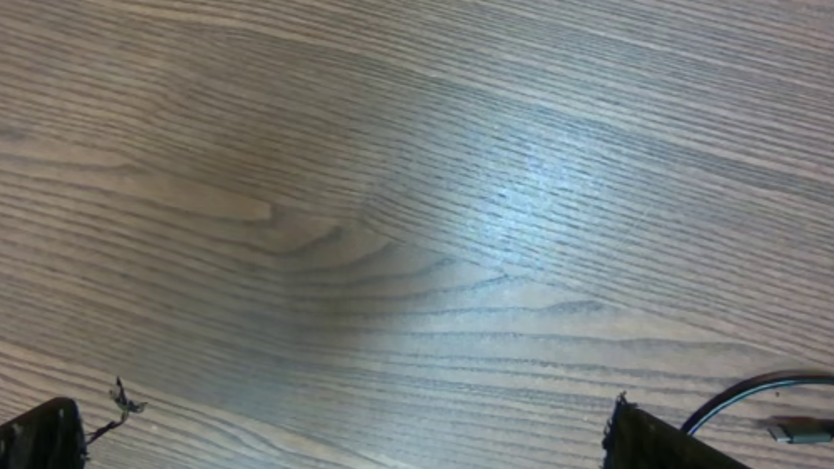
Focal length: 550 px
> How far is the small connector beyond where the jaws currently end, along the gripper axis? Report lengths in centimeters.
14.7 cm
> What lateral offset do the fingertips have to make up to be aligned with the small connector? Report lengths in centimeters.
24.3 cm right
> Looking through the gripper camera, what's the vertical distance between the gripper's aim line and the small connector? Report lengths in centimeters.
15.1 cm down
